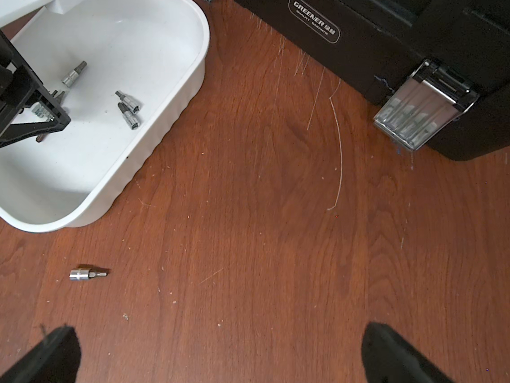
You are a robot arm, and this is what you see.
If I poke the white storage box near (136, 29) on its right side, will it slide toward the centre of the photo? no
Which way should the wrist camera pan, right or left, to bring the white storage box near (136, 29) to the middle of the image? left
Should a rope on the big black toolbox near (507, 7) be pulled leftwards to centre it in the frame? yes
